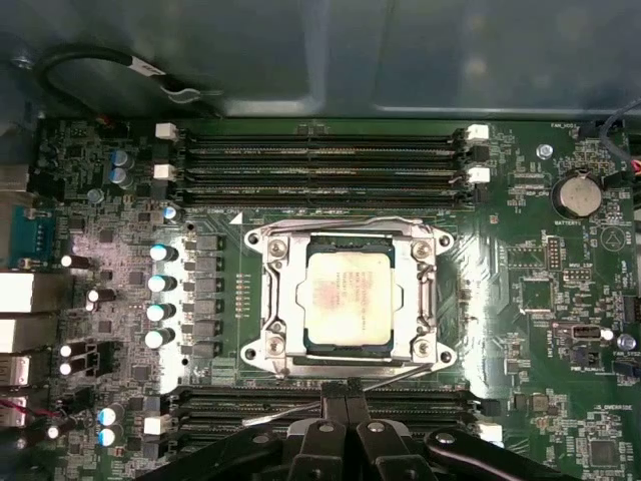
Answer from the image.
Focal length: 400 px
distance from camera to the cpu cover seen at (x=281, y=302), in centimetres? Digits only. 19
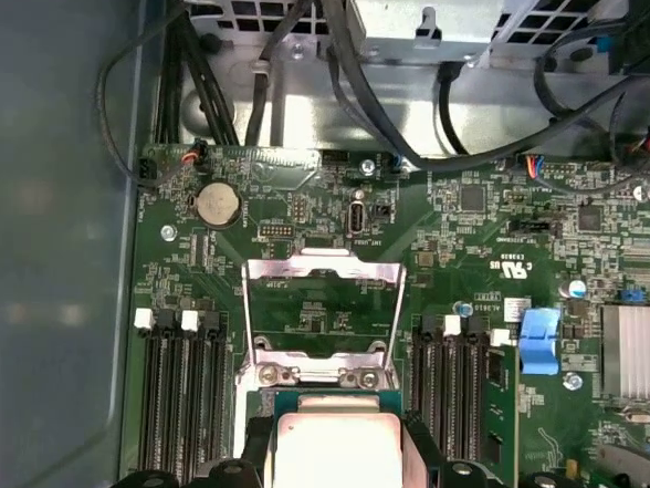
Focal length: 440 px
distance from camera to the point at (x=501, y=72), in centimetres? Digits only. 24
